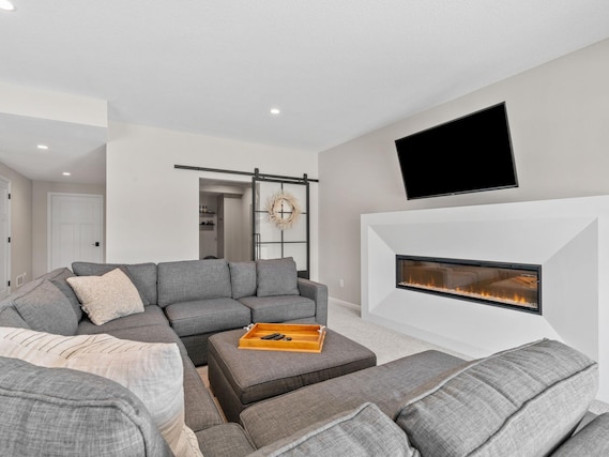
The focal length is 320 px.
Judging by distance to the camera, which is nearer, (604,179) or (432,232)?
(604,179)

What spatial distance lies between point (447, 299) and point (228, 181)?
3.33 metres

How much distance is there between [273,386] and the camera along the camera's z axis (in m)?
1.57

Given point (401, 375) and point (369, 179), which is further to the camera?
point (369, 179)

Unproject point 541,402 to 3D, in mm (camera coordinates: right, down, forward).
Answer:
(468, 345, 624)

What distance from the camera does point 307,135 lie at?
4.43 m

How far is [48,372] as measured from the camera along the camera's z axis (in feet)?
1.68

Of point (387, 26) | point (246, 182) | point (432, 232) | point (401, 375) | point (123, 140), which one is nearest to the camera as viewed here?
point (401, 375)

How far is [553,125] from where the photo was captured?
99.4 inches

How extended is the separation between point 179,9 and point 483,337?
10.9ft

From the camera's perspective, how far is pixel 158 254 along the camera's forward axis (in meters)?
4.15

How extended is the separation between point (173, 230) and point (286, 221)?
164cm

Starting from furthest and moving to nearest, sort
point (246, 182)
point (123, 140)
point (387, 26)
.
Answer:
point (246, 182) > point (123, 140) > point (387, 26)

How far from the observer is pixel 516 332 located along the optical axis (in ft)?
8.30

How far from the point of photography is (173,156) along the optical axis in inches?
167

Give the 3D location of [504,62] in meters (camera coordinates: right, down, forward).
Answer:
(1.62, -1.34, 2.55)

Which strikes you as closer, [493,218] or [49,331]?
[49,331]

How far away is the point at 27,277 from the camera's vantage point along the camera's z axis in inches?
237

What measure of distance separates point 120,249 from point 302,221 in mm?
2597

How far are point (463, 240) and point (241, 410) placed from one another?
2.39 metres

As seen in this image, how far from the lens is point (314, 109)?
351 cm

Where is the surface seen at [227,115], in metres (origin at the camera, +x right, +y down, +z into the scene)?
(-0.88, -1.30, 3.67)

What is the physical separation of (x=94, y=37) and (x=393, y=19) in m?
2.02
